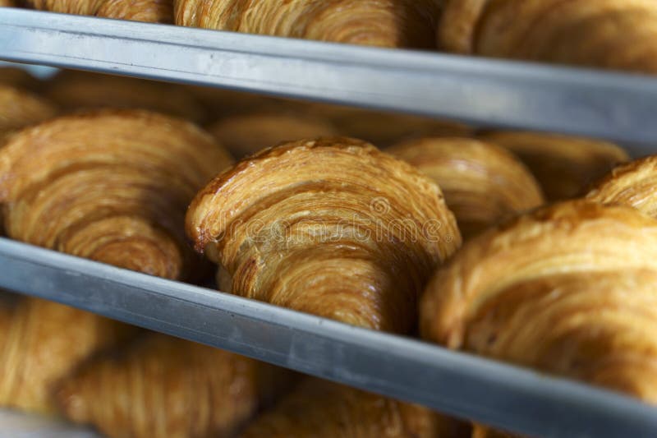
> Pixel 193,355 or the baked pastry at 327,231, farther from camera?
pixel 193,355
> Tell me the distance between the camera and pixel 467,279. A rough figure will do.
around 32 centimetres
> What's the depth to pixel 121,375? A rough figure will do.
around 44 centimetres
> How far does the camera sit from pixel 306,211? A rough figure will do.
around 37 centimetres
